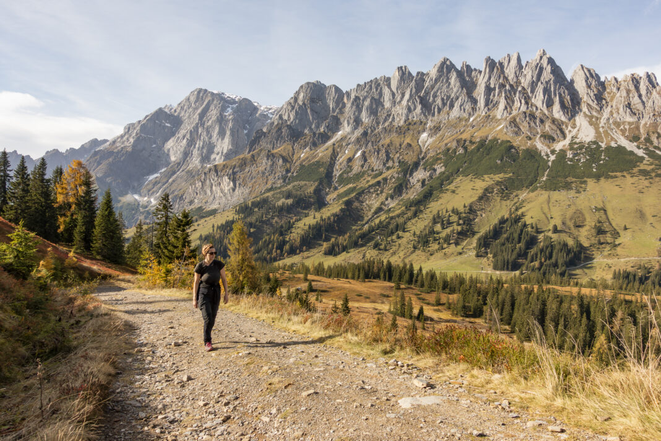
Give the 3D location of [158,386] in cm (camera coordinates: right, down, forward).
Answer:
(-402, 389, 727)

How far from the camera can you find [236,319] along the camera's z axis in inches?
599

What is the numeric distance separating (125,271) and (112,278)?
14.0 metres

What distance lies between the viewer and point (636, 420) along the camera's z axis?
15.8ft

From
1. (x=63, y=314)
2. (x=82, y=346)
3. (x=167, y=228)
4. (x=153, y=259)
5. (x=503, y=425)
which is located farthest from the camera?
(x=167, y=228)

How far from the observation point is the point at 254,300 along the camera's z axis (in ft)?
62.6

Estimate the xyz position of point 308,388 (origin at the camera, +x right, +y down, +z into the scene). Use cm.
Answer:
(-49, 377, 696)

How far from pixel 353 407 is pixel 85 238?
7037 cm

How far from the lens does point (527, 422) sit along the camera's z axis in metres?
5.44

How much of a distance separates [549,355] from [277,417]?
6.32 m

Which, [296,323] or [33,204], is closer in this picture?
[296,323]

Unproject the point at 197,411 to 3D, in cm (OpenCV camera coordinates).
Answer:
(-264, 378, 614)

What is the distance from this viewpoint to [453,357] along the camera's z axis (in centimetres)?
933

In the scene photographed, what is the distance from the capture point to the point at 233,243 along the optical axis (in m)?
44.9

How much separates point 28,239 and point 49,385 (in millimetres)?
13274

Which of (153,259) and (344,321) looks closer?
(344,321)

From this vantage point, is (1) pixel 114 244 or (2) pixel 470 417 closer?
(2) pixel 470 417

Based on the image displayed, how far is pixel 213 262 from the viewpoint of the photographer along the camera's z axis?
36.9 feet

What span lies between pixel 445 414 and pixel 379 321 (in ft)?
26.1

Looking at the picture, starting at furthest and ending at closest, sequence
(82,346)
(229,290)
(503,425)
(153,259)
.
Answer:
(153,259)
(229,290)
(82,346)
(503,425)

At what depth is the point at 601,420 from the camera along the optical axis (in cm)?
520

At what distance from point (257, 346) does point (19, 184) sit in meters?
81.8

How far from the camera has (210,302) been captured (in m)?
10.8
